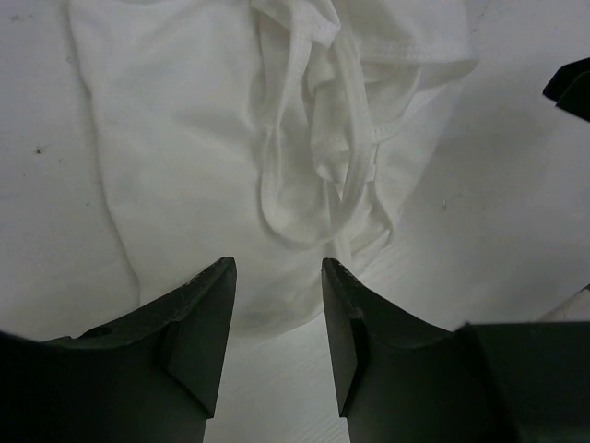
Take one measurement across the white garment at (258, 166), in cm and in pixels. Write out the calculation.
Actual size ≈ 16.9 cm
Opposite edges: (100, 166), (424, 166)
Size in the image = 424 - 100 = 324 px
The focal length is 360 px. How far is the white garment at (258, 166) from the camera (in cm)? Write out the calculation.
Depth = focal length × actual size / size in the image = 360 × 16.9 / 324 = 18.8 cm
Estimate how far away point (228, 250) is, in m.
0.171
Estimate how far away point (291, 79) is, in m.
0.161
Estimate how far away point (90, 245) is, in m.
0.150
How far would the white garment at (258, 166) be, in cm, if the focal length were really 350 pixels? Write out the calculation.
Depth = focal length × actual size / size in the image = 350 × 16.9 / 324 = 18.3 cm
